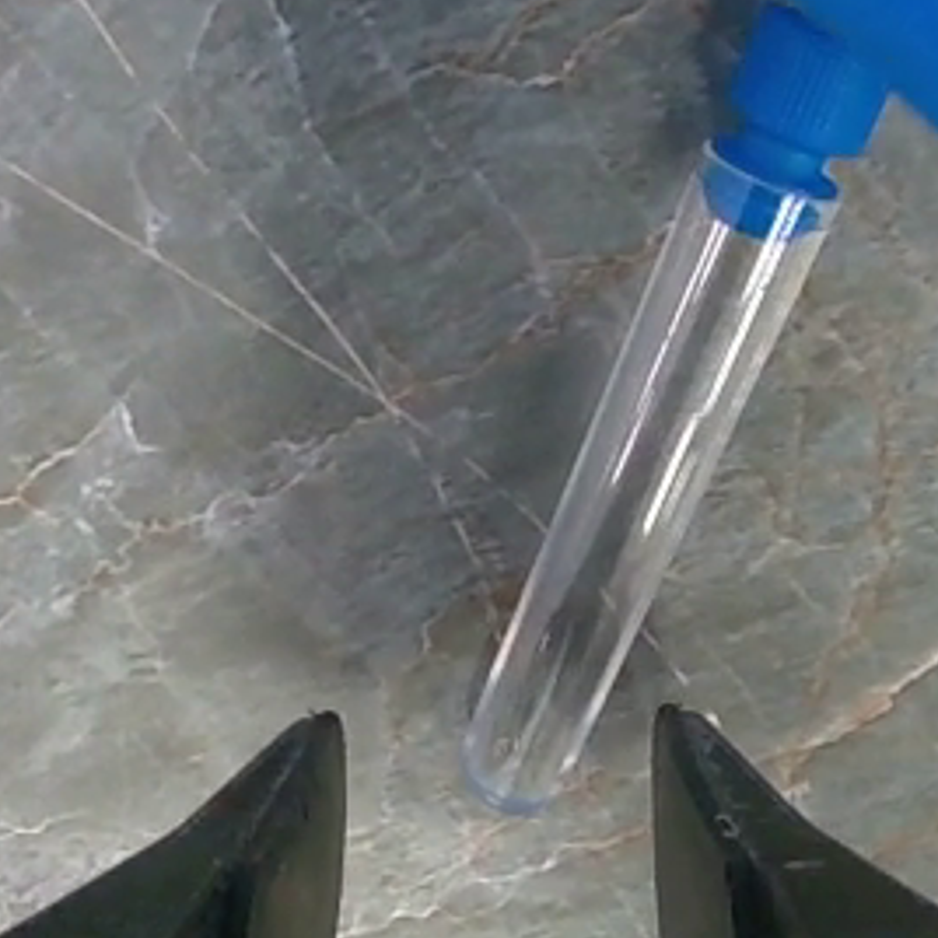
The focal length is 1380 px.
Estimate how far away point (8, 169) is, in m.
0.131
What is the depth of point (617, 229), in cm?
12.9
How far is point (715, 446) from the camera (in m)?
0.136
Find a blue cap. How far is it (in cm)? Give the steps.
Pixel: (810, 96)
Opposite edges: (736, 75), (871, 133)
Size in the image = √((871 − 736)² + (133 − 75)²) = 147 px
True size ≈ 1.2 cm
Depth = focal length × true size / size in the image = 1380 × 1.2 / 147 = 11.3 cm
